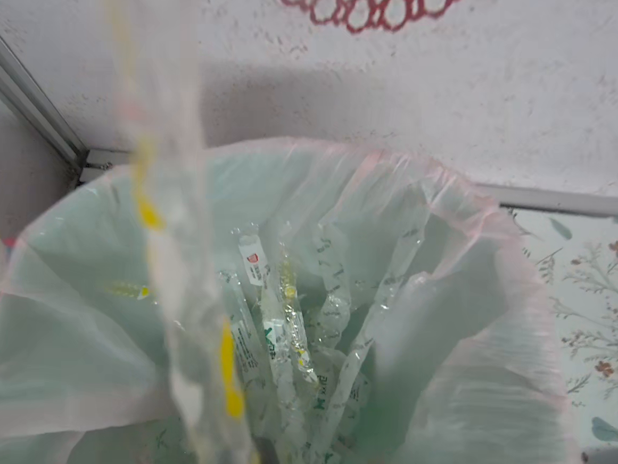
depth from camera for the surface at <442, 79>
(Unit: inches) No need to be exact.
14
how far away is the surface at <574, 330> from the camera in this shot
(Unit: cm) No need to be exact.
40
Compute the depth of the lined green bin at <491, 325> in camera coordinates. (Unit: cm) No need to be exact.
14
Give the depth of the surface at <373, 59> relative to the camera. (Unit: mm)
331
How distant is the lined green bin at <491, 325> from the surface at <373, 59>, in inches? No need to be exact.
10
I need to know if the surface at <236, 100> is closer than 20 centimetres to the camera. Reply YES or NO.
NO.
